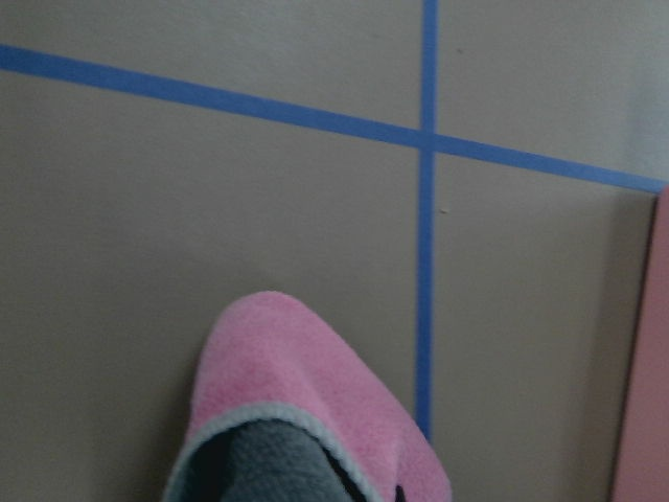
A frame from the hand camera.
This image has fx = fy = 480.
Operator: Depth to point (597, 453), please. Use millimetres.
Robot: Roughly 298 millimetres.
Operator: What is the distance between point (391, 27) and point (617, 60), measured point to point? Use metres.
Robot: Roughly 0.176 metres.
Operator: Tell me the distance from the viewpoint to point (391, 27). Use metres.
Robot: Roughly 0.260 metres.
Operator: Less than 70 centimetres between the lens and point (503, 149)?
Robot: Yep.
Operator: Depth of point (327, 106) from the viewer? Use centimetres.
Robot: Roughly 24.3 centimetres.
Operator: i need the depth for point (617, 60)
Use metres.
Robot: Roughly 0.329 metres.
